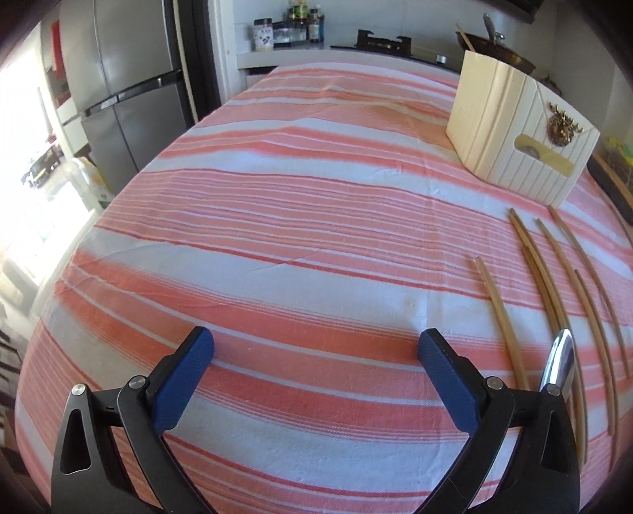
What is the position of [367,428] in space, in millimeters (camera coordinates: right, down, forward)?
(23, 71, 85)

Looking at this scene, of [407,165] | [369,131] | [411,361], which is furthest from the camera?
[369,131]

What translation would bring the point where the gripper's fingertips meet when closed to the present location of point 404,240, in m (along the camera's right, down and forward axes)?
(0.056, -0.048, 0.015)

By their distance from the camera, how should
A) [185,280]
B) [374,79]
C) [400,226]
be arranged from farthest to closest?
[374,79]
[400,226]
[185,280]

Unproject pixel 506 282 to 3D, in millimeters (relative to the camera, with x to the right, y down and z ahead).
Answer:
(128, 14, 126)

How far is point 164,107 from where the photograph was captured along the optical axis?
588 millimetres

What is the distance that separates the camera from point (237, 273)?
131 millimetres

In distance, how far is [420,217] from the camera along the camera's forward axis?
0.157 metres

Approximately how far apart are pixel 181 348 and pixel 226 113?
0.335 meters

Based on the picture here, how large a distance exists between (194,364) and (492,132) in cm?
27.7

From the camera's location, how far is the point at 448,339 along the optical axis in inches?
4.24

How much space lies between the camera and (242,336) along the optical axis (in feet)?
0.362

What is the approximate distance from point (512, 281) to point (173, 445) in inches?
8.61

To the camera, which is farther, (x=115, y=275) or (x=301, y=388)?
(x=115, y=275)

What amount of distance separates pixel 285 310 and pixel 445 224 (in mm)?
123

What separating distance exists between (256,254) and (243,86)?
0.692 metres

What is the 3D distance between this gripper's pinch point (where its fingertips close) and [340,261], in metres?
0.038

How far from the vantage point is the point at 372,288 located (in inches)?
4.95

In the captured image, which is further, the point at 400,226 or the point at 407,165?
the point at 407,165

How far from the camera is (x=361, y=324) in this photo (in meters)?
0.114

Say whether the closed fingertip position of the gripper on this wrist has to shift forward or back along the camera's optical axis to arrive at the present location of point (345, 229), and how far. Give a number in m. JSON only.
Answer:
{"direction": "forward", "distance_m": 0.019}

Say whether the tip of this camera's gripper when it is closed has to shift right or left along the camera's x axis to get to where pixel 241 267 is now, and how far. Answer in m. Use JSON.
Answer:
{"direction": "left", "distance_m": 0.041}

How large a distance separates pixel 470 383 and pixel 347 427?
0.054m

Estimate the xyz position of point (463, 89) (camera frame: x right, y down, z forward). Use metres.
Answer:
(0.170, -0.197, 0.189)

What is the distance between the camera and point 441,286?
12.6 cm

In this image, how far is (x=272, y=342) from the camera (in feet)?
0.357

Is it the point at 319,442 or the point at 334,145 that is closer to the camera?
the point at 319,442
